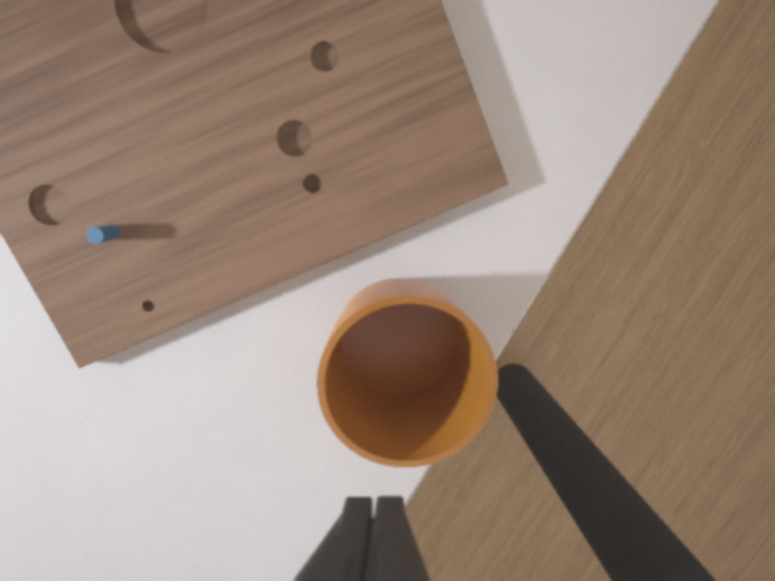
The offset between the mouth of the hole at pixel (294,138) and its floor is 5 millimeters.
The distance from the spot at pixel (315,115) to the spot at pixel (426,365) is 119 millimeters.
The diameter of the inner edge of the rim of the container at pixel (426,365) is 59 millimeters.
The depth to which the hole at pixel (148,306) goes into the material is 3 millimeters.
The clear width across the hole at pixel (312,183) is 8 millimeters.
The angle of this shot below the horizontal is 79 deg.
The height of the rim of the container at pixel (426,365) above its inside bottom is 54 millimeters.
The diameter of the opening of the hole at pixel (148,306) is 5 millimeters.
